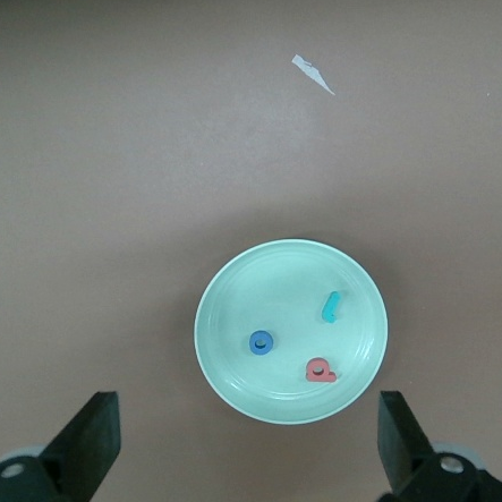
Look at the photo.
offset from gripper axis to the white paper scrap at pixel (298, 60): right: 0.031 meters, up: 0.213 meters
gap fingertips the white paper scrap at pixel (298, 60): 0.366 meters
